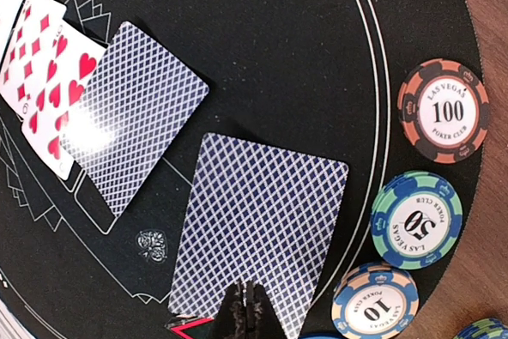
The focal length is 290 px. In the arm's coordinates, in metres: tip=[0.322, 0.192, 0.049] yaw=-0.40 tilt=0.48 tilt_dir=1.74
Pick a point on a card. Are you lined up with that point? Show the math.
Card: at (76, 54)
Spot straight below the gripper: (262, 266)
Error right in the picture ≈ -0.107 m
Error up in the picture ≈ 0.105 m
Picture right, in the arm's axes = (cos(yaw), sin(yaw)) = (cos(-0.40), sin(-0.40)) = (0.921, -0.389)
Picture up, in the arm's axes = (-sin(yaw), cos(yaw)) = (0.389, 0.921)
Move = error right × picture right + error up × picture up = -0.107 × (0.921, -0.389) + 0.105 × (0.389, 0.921) = (-0.058, 0.138) m
Goal = tip + move = (0.322, 0.192) + (-0.058, 0.138) = (0.264, 0.330) m
Length of the move = √((-0.058)² + 0.138²) = 0.150 m
Lined up (within 0.02 m)? 0.150 ≥ 0.02, so no
